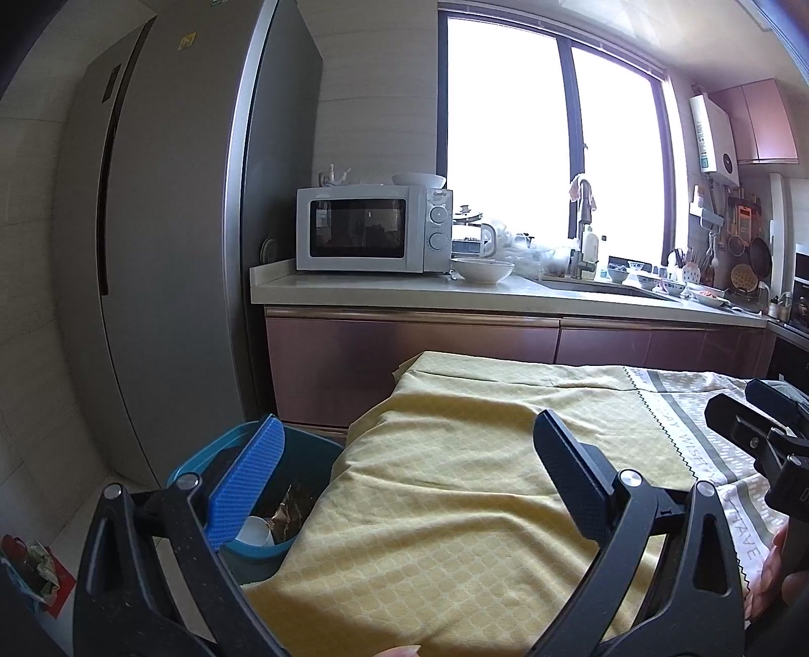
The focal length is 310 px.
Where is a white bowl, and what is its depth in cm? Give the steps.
Position in the image: (479, 270)
Opposite edges: (452, 266), (509, 274)
Size in the image = √((509 - 452)² + (274 - 266)²) = 58 px
Physical size ≈ 16.3 cm
Distance = focal length · physical size / size in the image = 310 · 16.3 / 58 = 87.1 cm
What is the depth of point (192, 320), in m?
0.595
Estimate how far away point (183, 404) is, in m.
0.658
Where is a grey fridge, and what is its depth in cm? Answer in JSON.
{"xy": [186, 158], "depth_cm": 49.2}
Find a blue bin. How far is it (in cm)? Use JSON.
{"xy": [307, 459], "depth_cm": 37.8}
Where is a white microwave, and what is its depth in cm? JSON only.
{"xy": [349, 227], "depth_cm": 83.7}
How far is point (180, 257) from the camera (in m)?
0.554
